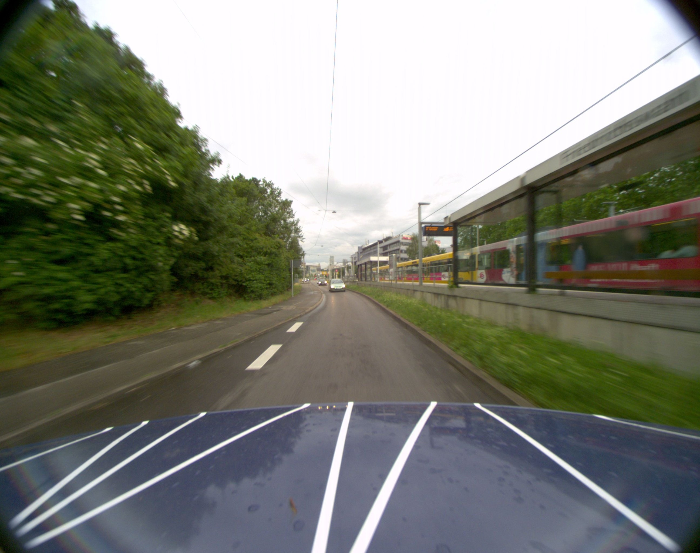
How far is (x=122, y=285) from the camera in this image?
603 cm

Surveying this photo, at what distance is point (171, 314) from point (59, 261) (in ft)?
12.8

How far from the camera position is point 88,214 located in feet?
16.3

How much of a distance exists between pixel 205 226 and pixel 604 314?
1045 cm

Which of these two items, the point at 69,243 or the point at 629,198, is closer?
the point at 69,243

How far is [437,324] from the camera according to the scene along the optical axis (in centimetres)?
638

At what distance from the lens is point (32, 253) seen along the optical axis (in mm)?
4739

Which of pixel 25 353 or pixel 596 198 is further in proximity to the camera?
pixel 596 198

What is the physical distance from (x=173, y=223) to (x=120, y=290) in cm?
279

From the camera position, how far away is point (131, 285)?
6.30m

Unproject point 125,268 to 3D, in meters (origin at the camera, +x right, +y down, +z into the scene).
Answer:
(-5.34, -0.25, 5.80)

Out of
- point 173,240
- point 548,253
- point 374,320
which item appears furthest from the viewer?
point 548,253

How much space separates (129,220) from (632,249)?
1465cm

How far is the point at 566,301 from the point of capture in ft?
16.5

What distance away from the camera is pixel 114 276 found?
5748 millimetres

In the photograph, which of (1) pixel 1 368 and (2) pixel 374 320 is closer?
(1) pixel 1 368

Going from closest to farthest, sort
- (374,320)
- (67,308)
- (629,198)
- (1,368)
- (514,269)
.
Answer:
(1,368)
(67,308)
(374,320)
(514,269)
(629,198)

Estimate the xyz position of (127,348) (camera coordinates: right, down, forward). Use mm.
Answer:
(-5160, 1595, 5653)

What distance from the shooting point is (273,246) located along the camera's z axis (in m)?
14.1

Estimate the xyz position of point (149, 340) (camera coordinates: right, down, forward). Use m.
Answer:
(-5.28, 1.60, 6.43)

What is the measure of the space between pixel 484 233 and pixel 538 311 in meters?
47.9

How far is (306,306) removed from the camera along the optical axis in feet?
45.7

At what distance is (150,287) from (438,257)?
847 inches
